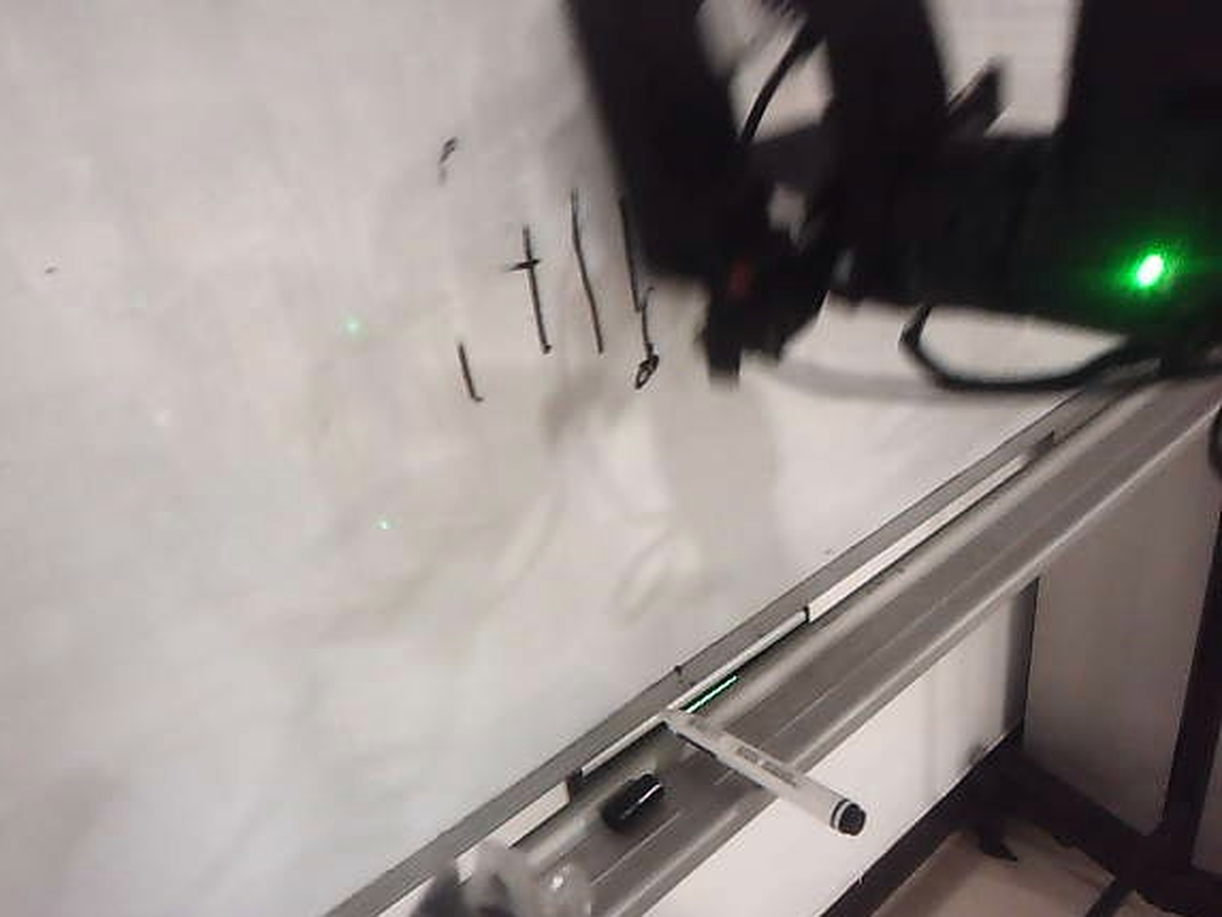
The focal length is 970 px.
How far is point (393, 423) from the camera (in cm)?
36.0
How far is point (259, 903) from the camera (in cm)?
39.7
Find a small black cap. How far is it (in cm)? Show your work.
Pixel: (634, 805)
Edges: (606, 824), (658, 779)
Size in pixels = sqrt((658 - 606)^2 + (824 - 779)^2) = 69 px
Real size ≈ 3.6 cm
Depth = focal length * real size / size in pixels = 970 * 3.6 / 69 = 50.6 cm
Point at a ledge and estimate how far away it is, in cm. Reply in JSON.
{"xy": [924, 617], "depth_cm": 59.6}
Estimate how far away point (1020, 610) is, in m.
1.57
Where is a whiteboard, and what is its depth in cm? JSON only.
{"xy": [178, 536], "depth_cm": 32.0}
